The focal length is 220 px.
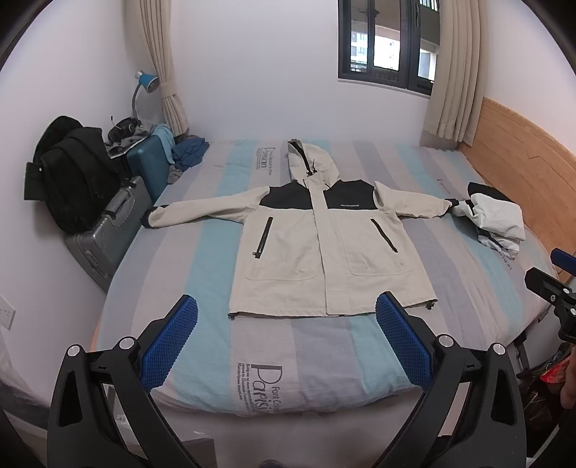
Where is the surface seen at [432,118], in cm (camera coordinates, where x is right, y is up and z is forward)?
(100.7, 82.8, 111.4)

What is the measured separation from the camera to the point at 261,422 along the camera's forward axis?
40.1 centimetres

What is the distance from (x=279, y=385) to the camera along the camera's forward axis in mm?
407

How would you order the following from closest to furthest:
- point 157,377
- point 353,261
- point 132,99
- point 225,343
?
point 157,377 < point 225,343 < point 353,261 < point 132,99

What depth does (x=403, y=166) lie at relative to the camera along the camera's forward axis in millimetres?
1132

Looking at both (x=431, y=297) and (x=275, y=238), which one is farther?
(x=275, y=238)

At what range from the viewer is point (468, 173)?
111.3 cm

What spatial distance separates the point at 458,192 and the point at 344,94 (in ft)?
2.99

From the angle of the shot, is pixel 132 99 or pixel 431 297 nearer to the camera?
pixel 431 297

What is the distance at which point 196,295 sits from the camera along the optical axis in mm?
570

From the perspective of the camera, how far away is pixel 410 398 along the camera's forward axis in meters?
0.41

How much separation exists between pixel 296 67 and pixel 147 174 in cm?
102.3

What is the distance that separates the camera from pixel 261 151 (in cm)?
119.8

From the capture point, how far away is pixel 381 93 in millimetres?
1110

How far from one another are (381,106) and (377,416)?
1589mm

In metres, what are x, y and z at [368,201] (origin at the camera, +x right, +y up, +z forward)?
(0.352, 0.162, 0.900)

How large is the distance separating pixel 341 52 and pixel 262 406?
1.66m

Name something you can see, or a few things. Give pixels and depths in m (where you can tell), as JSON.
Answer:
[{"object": "striped bed", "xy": [180, 273], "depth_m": 0.623}, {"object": "cream hooded jacket", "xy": [324, 248], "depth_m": 0.691}, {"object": "black backpack", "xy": [75, 180]}]
